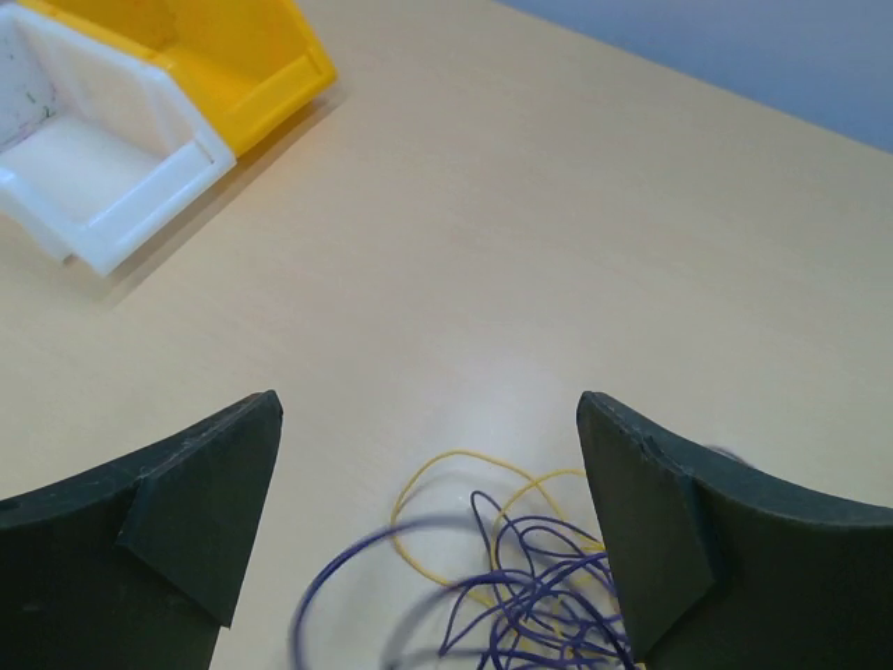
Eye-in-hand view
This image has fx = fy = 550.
<question>Toward which side of the image, left or right, must the yellow bin at pixel (x=249, y=62) move to be horizontally centred?</question>
<answer>right</answer>
<question>To line up with the gripper, should the white bin at pixel (x=106, y=150) travel right or left across the picture?</question>
<answer>right</answer>
<question>Is 200 millimetres forward too far, in the sense that the gripper's fingertips would go past the yellow bin at pixel (x=249, y=62)? True or false?</question>
<answer>false</answer>
